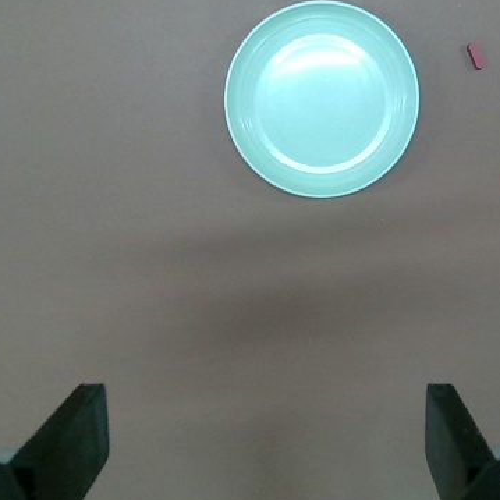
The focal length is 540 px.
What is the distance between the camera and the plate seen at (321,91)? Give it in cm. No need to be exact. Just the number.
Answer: 56
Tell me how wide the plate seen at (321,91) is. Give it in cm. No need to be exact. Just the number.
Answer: 20
